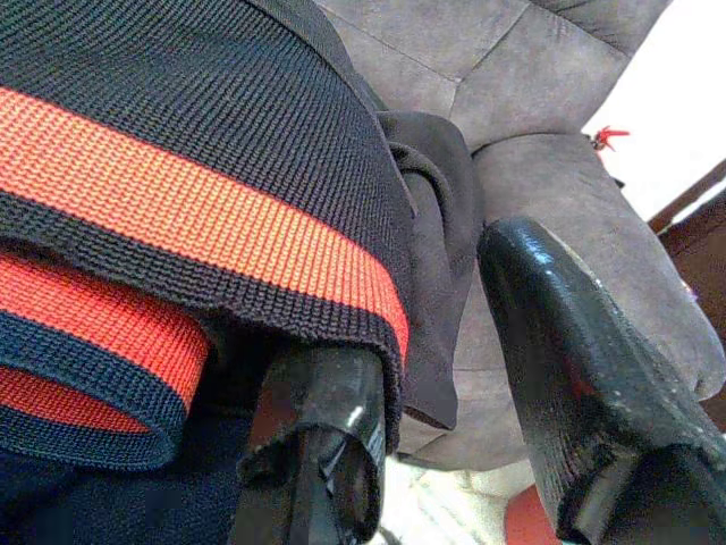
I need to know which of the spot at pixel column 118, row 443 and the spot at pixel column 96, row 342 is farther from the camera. The spot at pixel column 118, row 443
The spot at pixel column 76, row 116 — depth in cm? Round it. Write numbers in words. Seven centimetres
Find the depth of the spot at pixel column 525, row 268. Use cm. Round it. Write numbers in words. Eight centimetres
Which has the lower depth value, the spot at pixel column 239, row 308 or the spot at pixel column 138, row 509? The spot at pixel column 239, row 308
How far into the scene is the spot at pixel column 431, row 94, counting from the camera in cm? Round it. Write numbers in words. Eighty-one centimetres
